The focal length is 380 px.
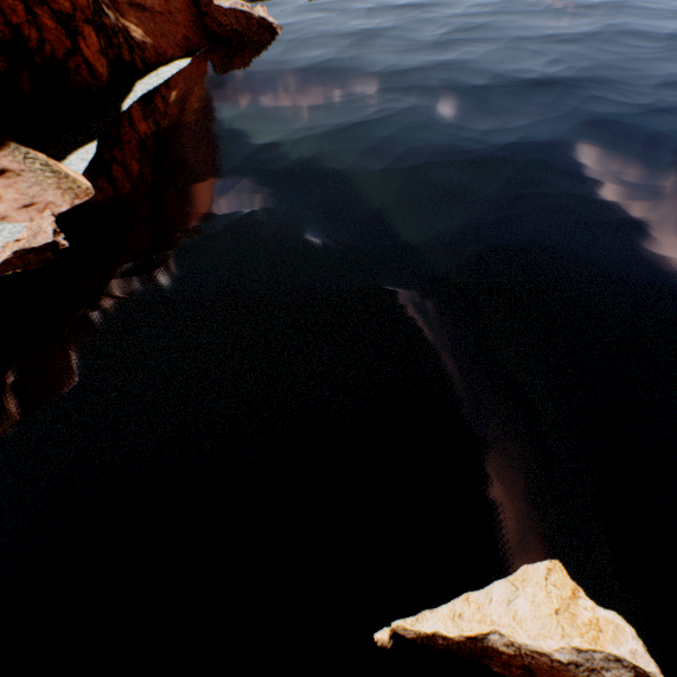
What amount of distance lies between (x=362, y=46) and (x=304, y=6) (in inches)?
546

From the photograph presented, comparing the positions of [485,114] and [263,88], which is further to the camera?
[263,88]

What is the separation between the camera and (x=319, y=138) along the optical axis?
55.2 feet

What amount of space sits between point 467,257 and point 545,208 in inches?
160

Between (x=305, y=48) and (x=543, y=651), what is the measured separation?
32.1m

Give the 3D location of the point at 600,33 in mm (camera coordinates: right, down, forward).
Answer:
(17475, -20348, 25495)

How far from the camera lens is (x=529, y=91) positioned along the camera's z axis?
63.9ft

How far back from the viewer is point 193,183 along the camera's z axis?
48.2ft

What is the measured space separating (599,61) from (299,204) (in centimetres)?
2168

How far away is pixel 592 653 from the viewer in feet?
16.5

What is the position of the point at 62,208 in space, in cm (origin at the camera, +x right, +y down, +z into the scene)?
(-1009, -476, 1373)

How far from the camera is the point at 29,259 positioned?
1180 centimetres

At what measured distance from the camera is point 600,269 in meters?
10.9

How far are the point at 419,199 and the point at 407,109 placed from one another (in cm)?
802

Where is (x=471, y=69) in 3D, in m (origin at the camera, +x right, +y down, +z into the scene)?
(7.61, -15.46, 21.84)

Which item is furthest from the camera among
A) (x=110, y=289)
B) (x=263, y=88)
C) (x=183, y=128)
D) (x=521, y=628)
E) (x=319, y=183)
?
(x=263, y=88)

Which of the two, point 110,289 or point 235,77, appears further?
point 235,77

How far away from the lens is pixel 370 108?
740 inches

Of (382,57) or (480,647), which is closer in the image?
(480,647)

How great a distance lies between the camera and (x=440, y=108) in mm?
18507

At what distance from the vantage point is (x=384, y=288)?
1065 cm

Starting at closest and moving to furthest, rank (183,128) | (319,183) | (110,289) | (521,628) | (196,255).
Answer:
(521,628), (110,289), (196,255), (319,183), (183,128)

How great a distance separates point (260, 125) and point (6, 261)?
1198cm
